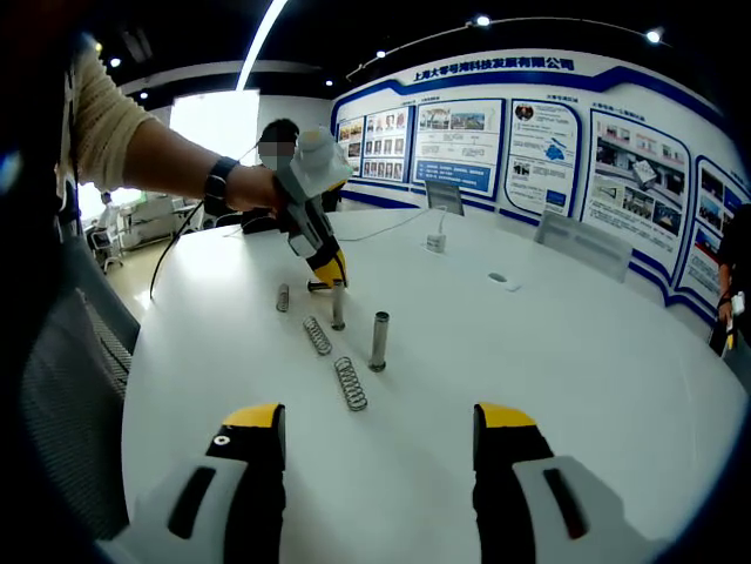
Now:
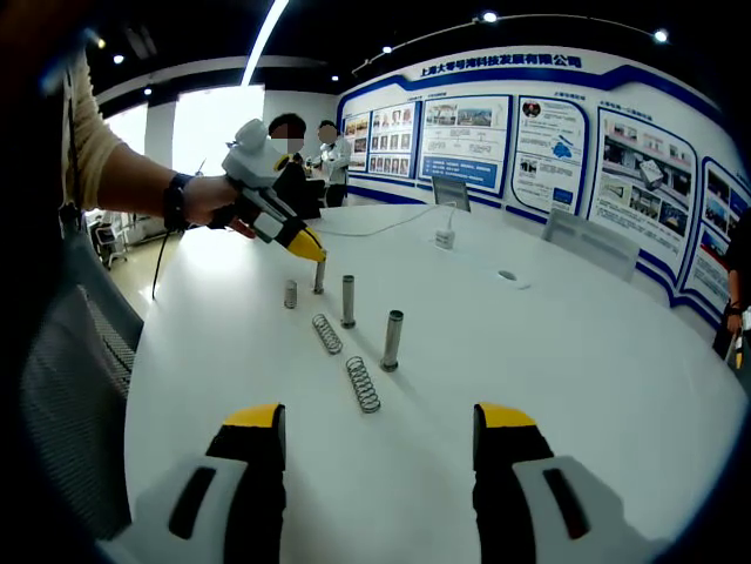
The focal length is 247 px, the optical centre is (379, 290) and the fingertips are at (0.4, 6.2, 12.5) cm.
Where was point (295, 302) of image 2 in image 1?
[287, 305]
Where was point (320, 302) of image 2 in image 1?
[312, 305]
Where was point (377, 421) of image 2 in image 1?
[365, 419]
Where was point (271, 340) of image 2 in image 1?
[264, 342]
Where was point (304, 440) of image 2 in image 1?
[300, 439]
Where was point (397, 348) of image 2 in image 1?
[384, 349]
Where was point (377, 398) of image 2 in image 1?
[364, 397]
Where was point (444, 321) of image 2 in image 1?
[433, 323]
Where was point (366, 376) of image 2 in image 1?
[354, 376]
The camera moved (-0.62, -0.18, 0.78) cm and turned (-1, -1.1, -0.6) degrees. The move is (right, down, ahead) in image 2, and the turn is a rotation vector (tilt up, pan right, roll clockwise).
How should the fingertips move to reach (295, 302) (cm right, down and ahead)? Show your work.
In image 1: (287, 305)
Lens distortion: small
Without the rotation = (287, 305) rotated by (1, 1.1, 0.6) degrees = (292, 300)
Shift in x = 292 - 295 = -3 px, too small to triangulate
Estimated depth ~ 29.5 cm
Right of the camera ~ -10.5 cm
Down from the camera ~ 1.5 cm
Offset = (right, down, depth) - fingertips = (-10.5, 1.5, 29.5) - (0.4, 6.2, 12.5) = (-10.9, -4.7, 17.0) cm
Would the fingertips close on that exact spot? no
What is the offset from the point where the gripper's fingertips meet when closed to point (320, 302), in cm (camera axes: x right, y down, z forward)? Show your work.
In image 1: (312, 305)
Lens distortion: small
Without the rotation = (312, 305) rotated by (1, 1.1, 0.6) degrees = (317, 300)
Shift in x = 317 - 320 = -3 px, too small to triangulate
Estimated depth ~ 30.7 cm
Right of the camera ~ -7.5 cm
Down from the camera ~ 1.5 cm
Offset = (right, down, depth) - fingertips = (-7.5, 1.5, 30.7) - (0.4, 6.2, 12.5) = (-7.9, -4.7, 18.2) cm
Would the fingertips close on that exact spot? no
